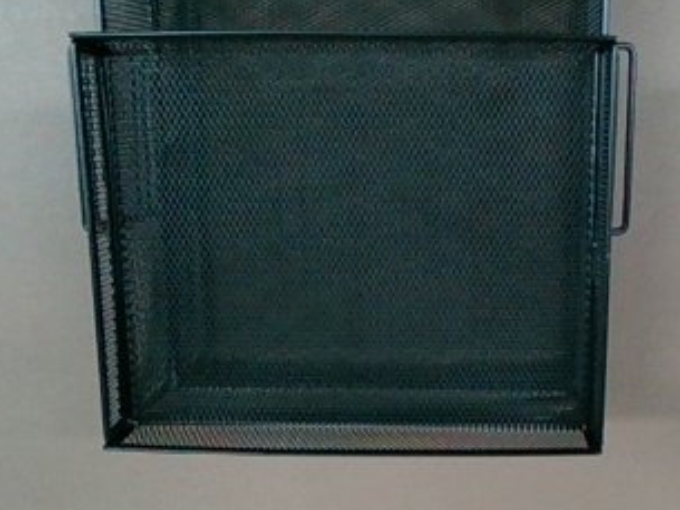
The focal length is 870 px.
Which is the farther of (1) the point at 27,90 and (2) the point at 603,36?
(1) the point at 27,90

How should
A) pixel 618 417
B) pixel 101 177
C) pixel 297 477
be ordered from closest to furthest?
1. pixel 101 177
2. pixel 618 417
3. pixel 297 477

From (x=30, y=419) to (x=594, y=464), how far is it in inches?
15.20

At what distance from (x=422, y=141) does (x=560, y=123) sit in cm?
8.5

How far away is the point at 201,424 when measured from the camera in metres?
0.457

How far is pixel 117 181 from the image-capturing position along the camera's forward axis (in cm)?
45.1

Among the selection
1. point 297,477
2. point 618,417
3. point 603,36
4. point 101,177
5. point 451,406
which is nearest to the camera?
point 603,36

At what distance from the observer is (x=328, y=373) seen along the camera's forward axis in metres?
0.567

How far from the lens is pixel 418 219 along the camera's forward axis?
0.538 metres

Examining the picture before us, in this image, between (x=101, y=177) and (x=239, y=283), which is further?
(x=239, y=283)

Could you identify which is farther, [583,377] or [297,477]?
[297,477]

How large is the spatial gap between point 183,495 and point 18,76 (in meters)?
0.296

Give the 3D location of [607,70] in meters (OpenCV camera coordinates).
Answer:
(0.129, -0.089, 0.404)

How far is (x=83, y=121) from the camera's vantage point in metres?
0.439

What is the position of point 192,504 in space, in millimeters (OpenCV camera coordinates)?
(-100, 173, 615)

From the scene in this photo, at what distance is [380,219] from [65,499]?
30.1 cm

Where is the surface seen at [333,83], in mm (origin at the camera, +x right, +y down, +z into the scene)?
(-3, -103, 530)

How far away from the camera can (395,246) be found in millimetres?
544

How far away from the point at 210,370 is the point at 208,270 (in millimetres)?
64

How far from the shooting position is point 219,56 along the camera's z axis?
1.508ft

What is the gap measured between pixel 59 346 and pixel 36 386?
1.32 inches

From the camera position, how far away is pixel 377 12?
53.8 cm

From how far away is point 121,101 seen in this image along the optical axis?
17.70 inches
